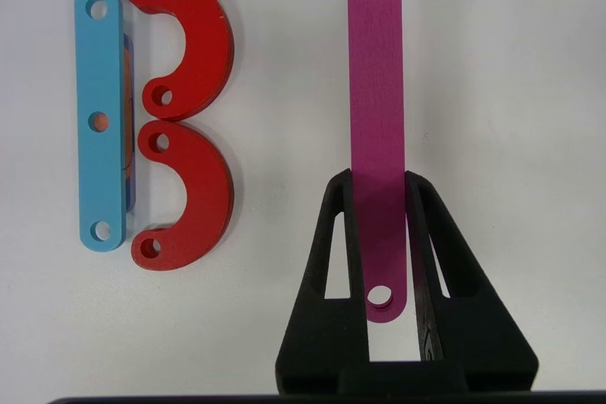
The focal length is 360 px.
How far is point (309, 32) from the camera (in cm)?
17.6
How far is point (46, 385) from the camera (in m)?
0.183
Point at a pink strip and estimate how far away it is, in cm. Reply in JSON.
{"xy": [377, 198], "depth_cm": 12.4}
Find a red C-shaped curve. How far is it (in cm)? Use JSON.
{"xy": [191, 156], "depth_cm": 17.0}
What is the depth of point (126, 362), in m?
0.183
